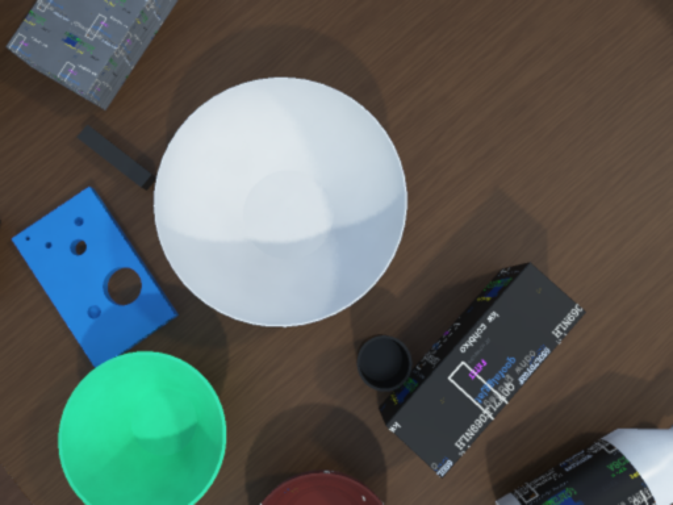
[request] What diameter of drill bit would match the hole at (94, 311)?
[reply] 0.013 m
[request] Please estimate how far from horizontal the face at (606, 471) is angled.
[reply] 44 deg
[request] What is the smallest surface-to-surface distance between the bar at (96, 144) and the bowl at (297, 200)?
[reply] 0.047 m
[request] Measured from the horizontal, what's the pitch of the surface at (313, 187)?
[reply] 1 deg
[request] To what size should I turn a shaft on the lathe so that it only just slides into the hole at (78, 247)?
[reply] 0.016 m
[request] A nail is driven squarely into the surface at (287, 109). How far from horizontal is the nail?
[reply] 38 deg
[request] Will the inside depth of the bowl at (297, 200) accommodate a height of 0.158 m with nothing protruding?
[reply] no
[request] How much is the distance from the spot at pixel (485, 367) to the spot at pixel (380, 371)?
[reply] 0.110 m
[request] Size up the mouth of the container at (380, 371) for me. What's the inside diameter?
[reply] 0.044 m
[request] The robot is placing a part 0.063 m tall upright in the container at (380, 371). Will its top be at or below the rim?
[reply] no
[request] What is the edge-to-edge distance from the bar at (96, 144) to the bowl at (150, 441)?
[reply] 0.161 m
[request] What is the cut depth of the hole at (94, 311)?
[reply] 0.006 m
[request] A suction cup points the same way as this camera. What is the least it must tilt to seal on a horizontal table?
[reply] 6 deg
